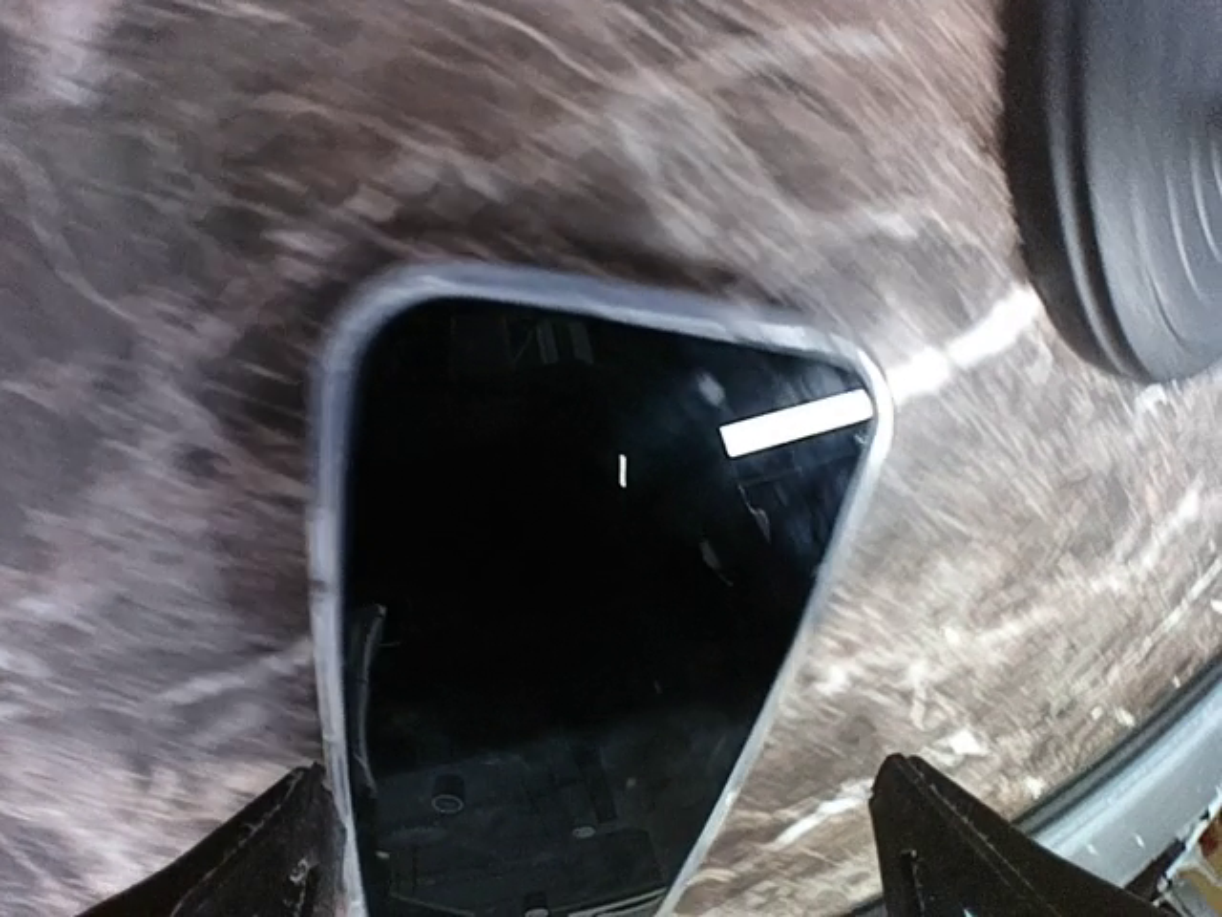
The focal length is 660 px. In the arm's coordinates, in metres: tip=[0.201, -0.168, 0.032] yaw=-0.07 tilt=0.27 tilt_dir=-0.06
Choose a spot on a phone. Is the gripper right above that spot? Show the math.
Phone: at (573, 612)
Spot straight below the gripper: (584, 737)
Offset right in the image ≈ -0.001 m
Offset up in the image ≈ 0.027 m
Image right, in the arm's axes = (cos(yaw), sin(yaw)) = (cos(-0.07), sin(-0.07)) = (0.998, -0.070)
Image up, in the arm's axes = (-sin(yaw), cos(yaw)) = (0.070, 0.998)
Move = offset right * image right + offset up * image up = -0.001 * (0.998, -0.070) + 0.027 * (0.070, 0.998) = (0.001, 0.027) m
New position = tip + move = (0.201, -0.168) + (0.001, 0.027) = (0.202, -0.141) m
Length of the move = sqrt(0.001^2 + 0.027^2) = 0.027 m
Lined up (within 0.02 m)? 0.027 >= 0.02, so no
